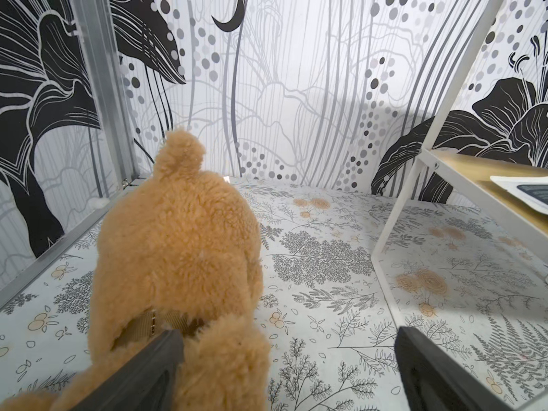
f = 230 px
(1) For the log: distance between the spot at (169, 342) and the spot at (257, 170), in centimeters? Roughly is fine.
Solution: approx. 44 cm
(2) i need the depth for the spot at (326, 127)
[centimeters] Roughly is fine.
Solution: approx. 46 cm
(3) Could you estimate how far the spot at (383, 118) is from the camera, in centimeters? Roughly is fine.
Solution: approx. 45 cm
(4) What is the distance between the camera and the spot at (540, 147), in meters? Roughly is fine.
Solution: approx. 0.47 m
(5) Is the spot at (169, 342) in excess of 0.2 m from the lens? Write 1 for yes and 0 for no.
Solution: 0
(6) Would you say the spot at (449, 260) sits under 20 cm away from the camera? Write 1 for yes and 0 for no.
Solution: 0
